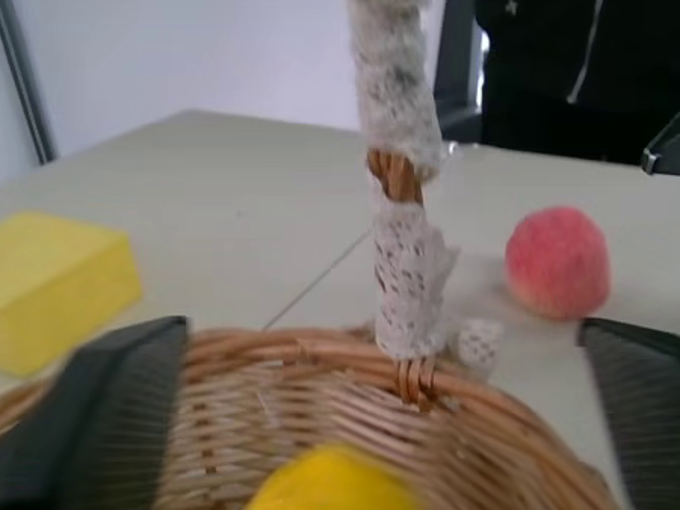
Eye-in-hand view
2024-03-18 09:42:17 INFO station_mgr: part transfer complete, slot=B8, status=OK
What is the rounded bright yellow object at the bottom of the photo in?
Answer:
The rounded yellow object is in the wicker basket.
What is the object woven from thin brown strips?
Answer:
It is a wicker basket.
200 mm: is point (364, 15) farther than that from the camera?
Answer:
No
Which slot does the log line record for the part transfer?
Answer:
The log line records slot B8.
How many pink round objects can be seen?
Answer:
There is one pink round object.
